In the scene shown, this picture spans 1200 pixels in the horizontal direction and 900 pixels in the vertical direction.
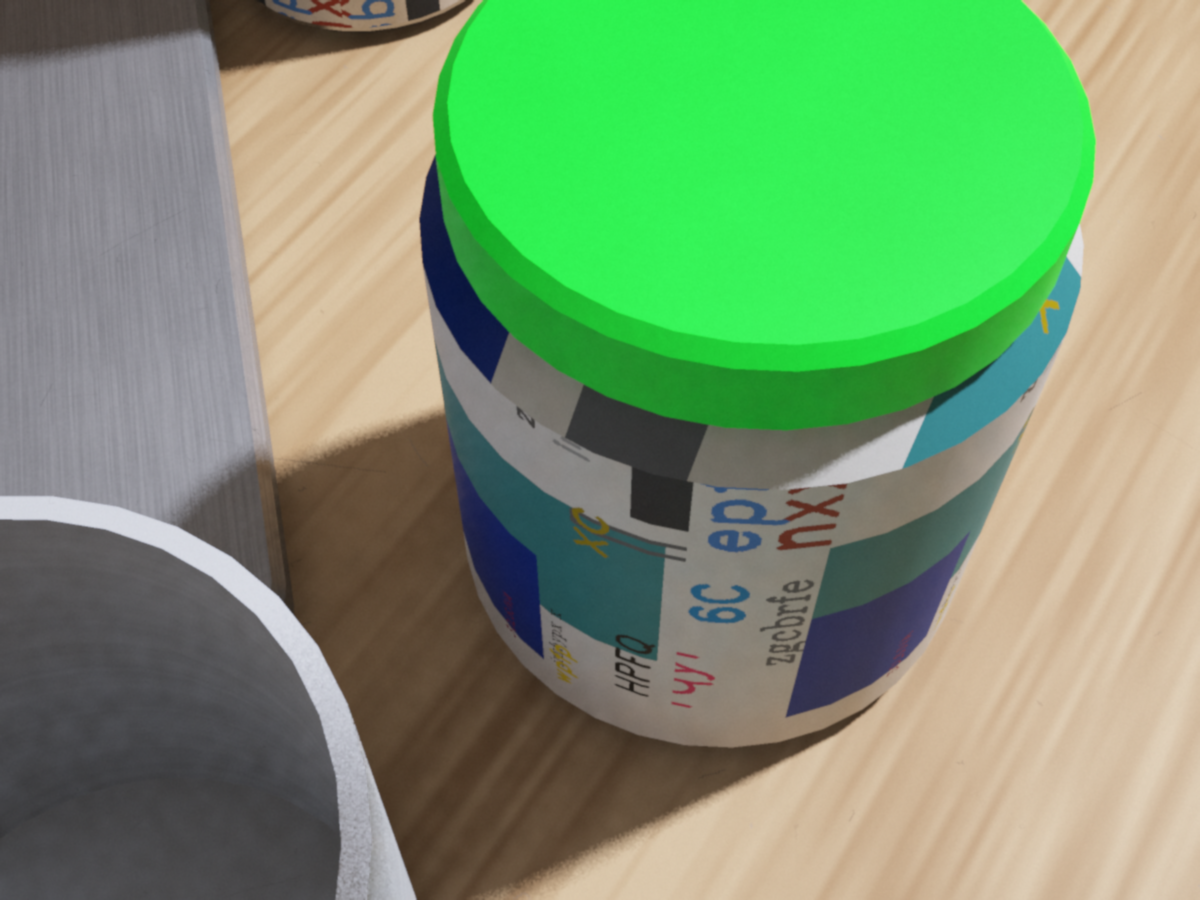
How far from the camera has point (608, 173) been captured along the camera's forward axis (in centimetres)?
16.7

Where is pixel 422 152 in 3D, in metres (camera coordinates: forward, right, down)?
(0.311, -0.038, -0.063)

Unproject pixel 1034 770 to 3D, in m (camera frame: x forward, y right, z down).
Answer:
(0.235, 0.070, 0.052)

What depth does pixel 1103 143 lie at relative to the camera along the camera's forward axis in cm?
31.3

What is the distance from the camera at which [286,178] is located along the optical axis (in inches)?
12.08

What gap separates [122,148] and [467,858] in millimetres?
161

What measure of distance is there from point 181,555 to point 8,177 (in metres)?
0.162

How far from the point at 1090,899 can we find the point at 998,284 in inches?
4.47

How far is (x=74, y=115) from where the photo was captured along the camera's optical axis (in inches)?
11.82

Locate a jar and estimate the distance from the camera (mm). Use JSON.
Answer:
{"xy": [743, 333], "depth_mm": 154}

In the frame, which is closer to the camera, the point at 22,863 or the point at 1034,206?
the point at 1034,206

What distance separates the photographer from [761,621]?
0.637ft

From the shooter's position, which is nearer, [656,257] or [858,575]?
[656,257]

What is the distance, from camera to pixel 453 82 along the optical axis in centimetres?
17.5

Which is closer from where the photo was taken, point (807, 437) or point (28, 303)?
point (807, 437)

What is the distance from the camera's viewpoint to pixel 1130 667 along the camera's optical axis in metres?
0.245

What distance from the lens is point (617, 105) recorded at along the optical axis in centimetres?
17.3
